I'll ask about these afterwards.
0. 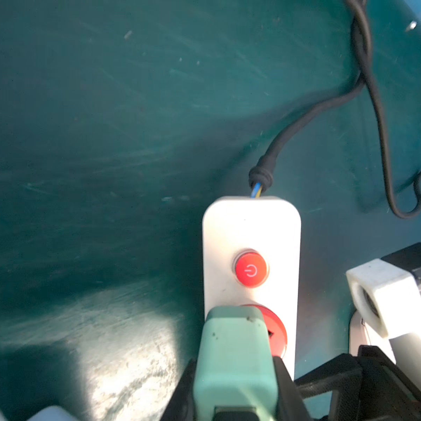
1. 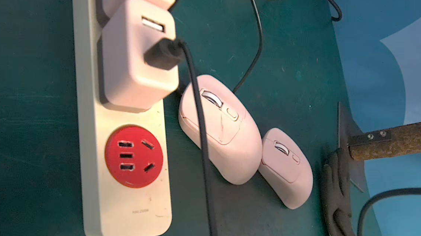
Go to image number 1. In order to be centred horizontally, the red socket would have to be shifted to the right.
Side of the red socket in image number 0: right.
